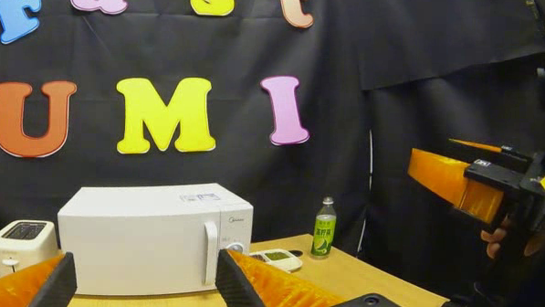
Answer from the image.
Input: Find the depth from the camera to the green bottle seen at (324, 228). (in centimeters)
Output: roughly 81.1 cm
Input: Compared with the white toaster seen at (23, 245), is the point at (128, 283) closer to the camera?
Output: no
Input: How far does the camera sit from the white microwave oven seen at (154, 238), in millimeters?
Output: roughly 520 mm
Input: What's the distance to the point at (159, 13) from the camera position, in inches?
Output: roughly 35.7 in
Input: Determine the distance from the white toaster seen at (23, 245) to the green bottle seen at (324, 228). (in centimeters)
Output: roughly 75.2 cm
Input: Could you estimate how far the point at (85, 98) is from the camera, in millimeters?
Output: roughly 801 mm
